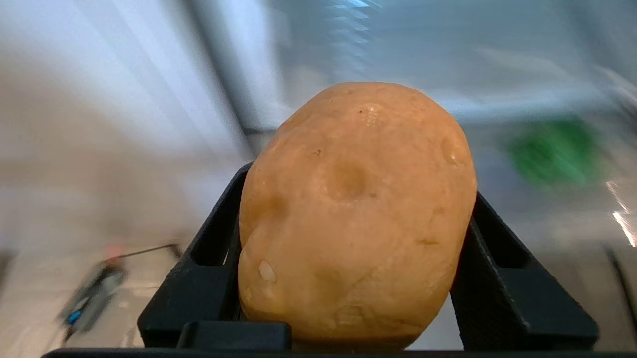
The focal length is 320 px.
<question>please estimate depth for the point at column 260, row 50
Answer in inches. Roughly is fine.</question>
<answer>15</answer>
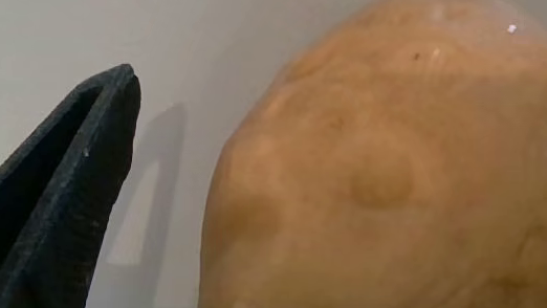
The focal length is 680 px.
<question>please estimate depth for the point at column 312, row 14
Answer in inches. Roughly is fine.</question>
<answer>7</answer>
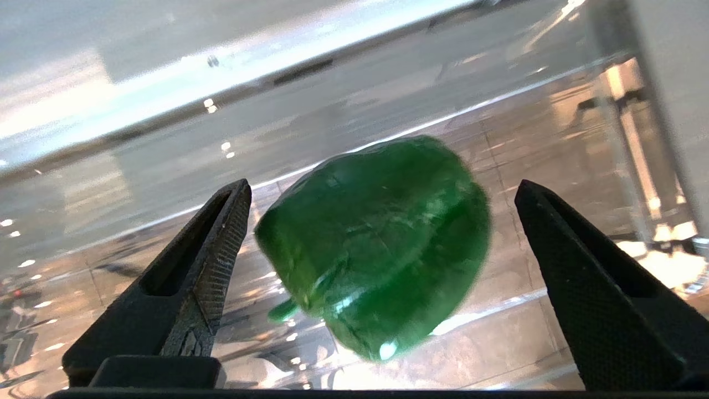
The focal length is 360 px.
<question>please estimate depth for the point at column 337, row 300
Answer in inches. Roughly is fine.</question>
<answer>4</answer>
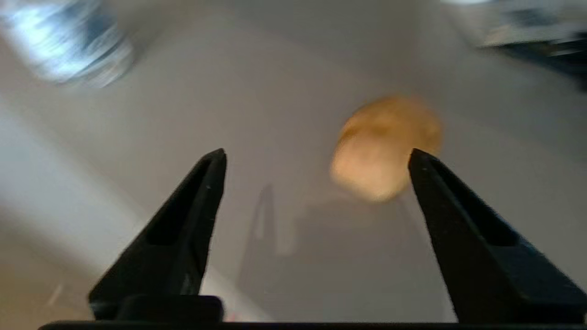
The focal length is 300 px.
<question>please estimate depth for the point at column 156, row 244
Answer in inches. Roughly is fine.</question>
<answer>3</answer>
